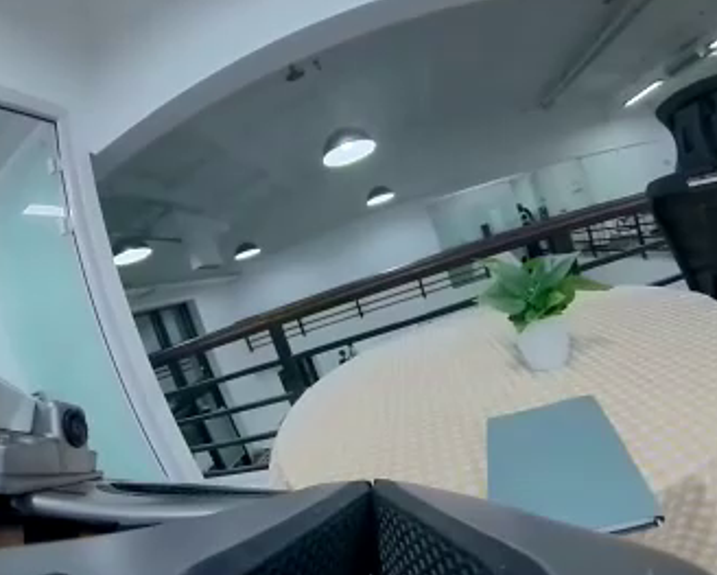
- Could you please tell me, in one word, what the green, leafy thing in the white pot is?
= Plant
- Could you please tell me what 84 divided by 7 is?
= 84 divided by 7 is 12.
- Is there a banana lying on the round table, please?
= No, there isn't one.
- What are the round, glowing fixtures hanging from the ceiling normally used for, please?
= Lighting up the room
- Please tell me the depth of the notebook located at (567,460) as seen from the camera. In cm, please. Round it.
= 28
